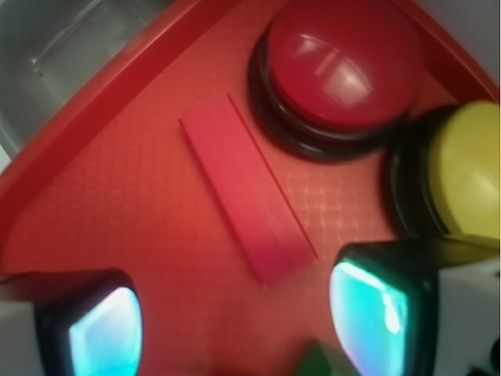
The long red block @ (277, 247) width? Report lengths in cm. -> 2.7 cm
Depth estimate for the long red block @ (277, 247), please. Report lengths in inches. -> 4.5 in
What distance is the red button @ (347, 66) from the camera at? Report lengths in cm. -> 10.3 cm
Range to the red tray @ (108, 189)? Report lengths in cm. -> 13.9 cm
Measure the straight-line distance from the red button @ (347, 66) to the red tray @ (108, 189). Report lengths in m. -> 0.131 m
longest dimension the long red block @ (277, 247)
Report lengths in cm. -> 8.9 cm
